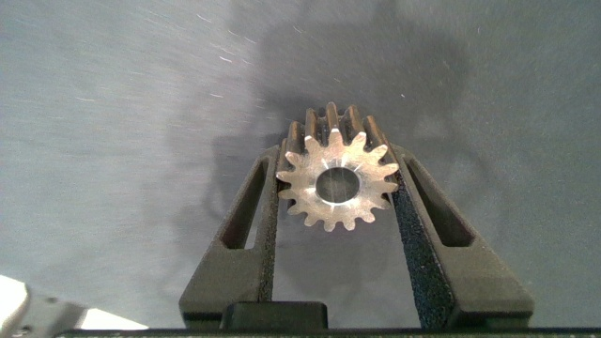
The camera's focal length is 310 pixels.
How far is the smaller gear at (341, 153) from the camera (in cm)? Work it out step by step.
True span: about 4.7 cm
Opposite edges: (326, 230), (351, 107)
Apparent span = sqrt((351 - 326)^2 + (230 - 107)^2) = 126 px
Distance = focal length * true span / apparent span = 310 * 4.7 / 126 = 11.6 cm
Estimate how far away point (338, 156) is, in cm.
10.0
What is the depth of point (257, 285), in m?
0.067
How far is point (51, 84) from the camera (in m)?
0.125
